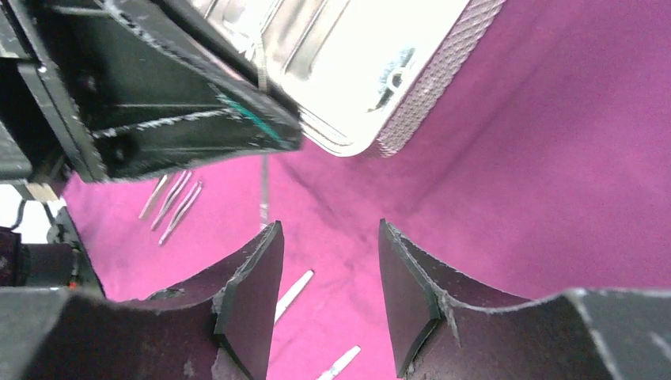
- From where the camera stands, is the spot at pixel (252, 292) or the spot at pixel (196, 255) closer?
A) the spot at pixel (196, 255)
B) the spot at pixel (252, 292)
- B)
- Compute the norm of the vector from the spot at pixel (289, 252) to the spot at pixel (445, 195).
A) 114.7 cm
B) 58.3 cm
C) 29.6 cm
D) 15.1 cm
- D)
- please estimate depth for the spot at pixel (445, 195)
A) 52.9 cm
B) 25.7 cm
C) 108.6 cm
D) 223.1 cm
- B)
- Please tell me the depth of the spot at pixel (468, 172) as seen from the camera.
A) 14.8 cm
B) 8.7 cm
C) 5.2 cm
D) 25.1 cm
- D)
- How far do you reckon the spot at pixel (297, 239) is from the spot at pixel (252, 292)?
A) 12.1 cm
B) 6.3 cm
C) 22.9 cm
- C)
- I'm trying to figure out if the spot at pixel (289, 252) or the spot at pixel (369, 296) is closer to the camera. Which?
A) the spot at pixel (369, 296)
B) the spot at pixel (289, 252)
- A)
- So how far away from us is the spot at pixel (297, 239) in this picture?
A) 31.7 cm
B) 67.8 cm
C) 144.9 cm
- A)
